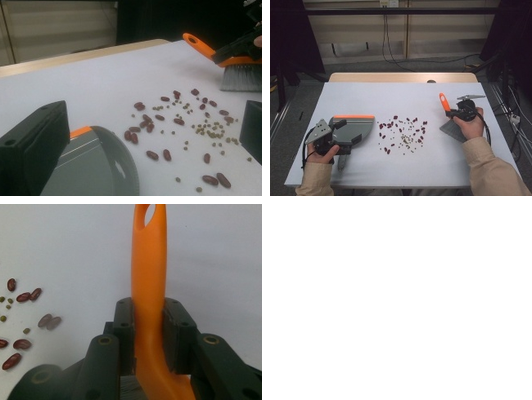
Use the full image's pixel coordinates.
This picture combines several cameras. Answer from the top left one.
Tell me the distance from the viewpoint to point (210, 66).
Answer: approximately 506 millimeters
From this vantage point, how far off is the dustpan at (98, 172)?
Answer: approximately 206 millimeters
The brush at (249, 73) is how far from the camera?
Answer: approximately 403 millimeters
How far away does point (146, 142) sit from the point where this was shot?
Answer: approximately 253 millimeters
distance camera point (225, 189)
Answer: approximately 203 millimeters
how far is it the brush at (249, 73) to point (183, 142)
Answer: approximately 257 millimeters
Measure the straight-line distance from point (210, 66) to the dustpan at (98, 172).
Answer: approximately 421 millimeters
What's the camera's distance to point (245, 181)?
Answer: approximately 213 millimeters
